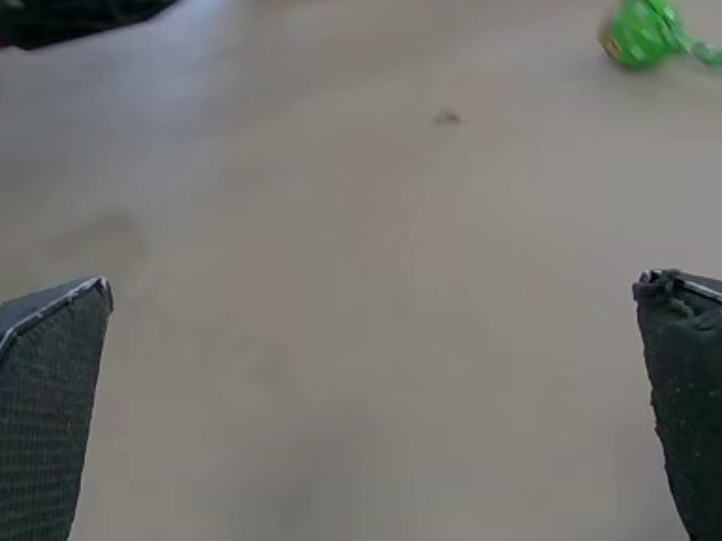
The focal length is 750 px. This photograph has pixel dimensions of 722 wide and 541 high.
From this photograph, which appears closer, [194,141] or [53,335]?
[53,335]

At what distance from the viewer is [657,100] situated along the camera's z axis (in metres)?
0.235

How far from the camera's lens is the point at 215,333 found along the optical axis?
0.183 m

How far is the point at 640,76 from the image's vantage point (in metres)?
0.248

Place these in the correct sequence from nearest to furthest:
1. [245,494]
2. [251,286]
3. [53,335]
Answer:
[53,335], [245,494], [251,286]

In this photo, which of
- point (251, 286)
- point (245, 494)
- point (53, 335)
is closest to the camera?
point (53, 335)

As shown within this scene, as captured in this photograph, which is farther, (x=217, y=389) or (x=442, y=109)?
(x=442, y=109)

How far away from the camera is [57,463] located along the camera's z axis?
80 mm

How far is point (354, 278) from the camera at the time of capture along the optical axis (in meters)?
0.193

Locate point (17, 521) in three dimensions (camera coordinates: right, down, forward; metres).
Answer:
(-0.033, 0.024, 0.069)

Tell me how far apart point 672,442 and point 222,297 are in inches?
4.95

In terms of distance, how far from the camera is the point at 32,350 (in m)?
0.075

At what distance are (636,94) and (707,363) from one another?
176mm

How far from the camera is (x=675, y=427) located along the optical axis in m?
0.092

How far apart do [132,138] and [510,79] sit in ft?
0.457

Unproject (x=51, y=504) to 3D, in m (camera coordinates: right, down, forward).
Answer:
(-0.033, 0.025, 0.078)

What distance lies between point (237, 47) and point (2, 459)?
283 millimetres

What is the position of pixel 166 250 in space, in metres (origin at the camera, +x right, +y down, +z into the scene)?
(-0.057, -0.006, 0.214)

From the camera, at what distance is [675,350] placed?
9.2 cm

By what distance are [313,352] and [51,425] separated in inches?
3.82

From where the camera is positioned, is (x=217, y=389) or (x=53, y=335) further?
(x=217, y=389)

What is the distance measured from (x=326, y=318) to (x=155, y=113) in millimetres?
146

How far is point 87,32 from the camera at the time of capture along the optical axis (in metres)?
0.267
